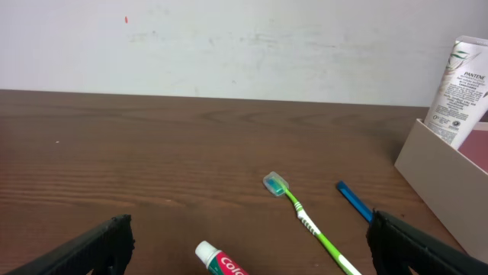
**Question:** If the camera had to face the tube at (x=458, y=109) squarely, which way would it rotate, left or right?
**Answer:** right

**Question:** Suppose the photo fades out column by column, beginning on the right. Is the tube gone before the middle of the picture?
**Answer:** yes

